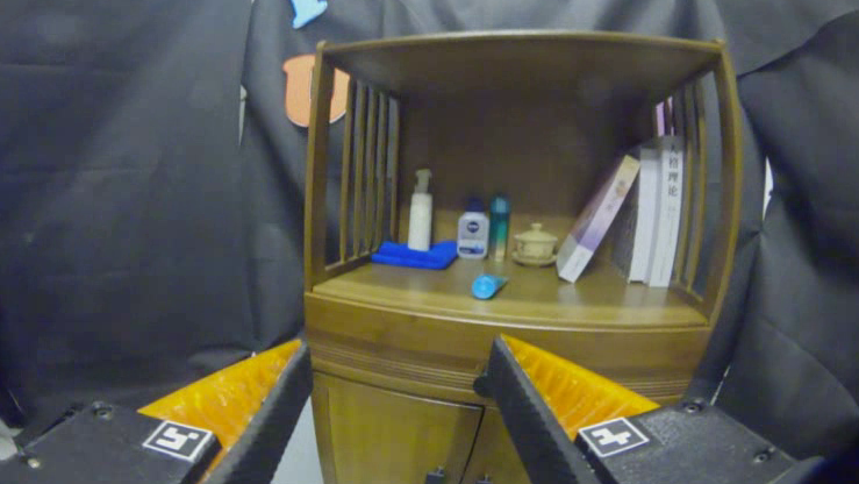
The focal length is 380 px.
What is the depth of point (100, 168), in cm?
84.0
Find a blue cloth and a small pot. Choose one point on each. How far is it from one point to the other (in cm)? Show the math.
Blue cloth: at (393, 254), depth: about 67.0 cm
Small pot: at (532, 254), depth: about 64.2 cm
Gap across the image: about 25.2 cm
Depth gap = 67.0 - 64.2 = 2.8 cm
Straight-line distance = sqrt(gap across the image^2 + depth gap^2) = sqrt(25.2^2 + 2.8^2) = 25.4 cm
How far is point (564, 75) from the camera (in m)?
0.52
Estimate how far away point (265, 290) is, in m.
1.32
